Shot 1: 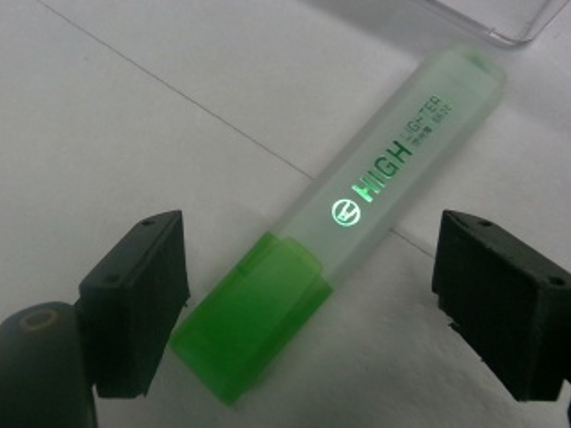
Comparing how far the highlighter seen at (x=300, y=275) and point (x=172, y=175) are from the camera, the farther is point (x=172, y=175).
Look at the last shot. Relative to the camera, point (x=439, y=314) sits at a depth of 10.7 cm.
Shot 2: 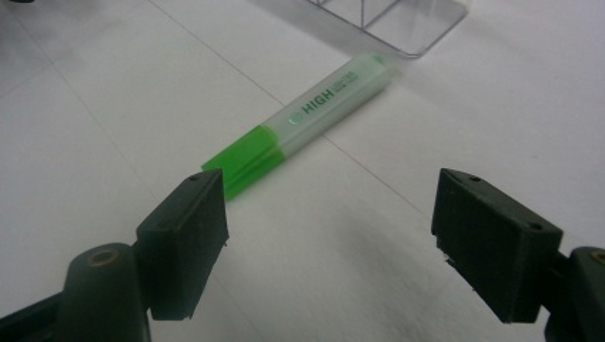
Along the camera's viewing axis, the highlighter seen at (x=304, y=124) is 16.4 cm out.
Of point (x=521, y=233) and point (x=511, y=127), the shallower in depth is point (x=521, y=233).
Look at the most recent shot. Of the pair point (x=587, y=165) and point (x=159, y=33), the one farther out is point (x=159, y=33).
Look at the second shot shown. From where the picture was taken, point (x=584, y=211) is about 13.8 cm away.
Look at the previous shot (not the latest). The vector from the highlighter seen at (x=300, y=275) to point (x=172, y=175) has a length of 5.3 cm.
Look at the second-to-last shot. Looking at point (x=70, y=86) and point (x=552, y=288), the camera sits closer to point (x=552, y=288).
